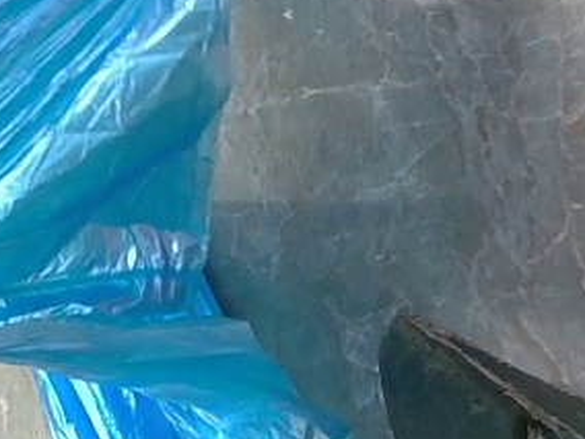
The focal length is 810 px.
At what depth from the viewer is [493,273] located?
0.21 metres

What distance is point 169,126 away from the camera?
11.6 cm

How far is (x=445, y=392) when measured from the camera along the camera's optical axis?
0.401 feet

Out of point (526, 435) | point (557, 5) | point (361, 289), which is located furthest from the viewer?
point (361, 289)

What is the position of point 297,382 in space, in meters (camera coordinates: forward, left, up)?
(0.232, -0.001, -0.046)

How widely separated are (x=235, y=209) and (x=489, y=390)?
139 millimetres

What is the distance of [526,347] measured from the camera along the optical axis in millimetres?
207

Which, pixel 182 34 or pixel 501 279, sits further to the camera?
pixel 501 279

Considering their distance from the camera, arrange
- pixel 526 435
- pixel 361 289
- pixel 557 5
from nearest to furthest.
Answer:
pixel 526 435, pixel 557 5, pixel 361 289

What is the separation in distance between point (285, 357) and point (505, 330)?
0.199ft

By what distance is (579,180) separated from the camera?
201 millimetres

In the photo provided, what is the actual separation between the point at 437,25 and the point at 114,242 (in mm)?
126

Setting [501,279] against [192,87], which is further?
[501,279]

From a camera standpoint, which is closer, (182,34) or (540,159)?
(182,34)

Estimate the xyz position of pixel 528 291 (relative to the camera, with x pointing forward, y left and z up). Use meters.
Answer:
(0.206, -0.056, -0.018)

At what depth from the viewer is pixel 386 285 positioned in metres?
0.22

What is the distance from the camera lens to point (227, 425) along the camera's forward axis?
21.6 centimetres

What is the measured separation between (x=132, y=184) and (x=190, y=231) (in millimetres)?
15

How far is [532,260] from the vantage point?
20.5 cm

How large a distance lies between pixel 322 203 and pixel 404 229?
0.02 m

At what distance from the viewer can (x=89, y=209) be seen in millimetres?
113

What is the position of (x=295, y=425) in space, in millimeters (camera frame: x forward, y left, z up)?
(215, 0, -54)

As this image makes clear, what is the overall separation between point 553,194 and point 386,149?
4.2 cm
